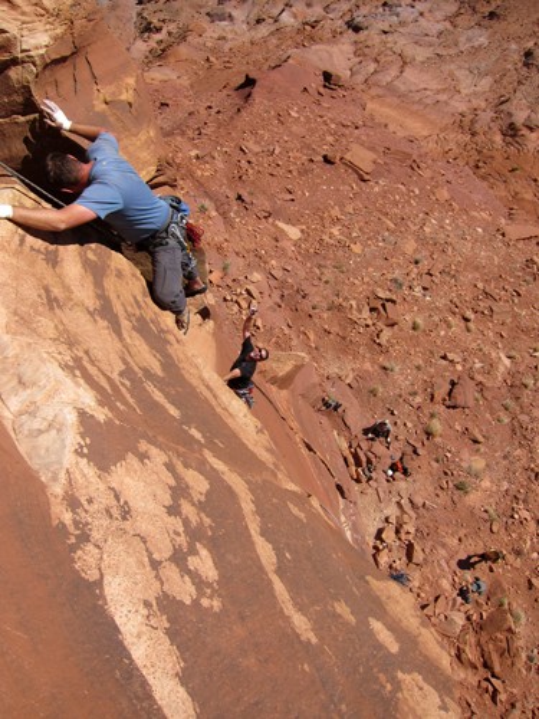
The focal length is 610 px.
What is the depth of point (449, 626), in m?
6.355
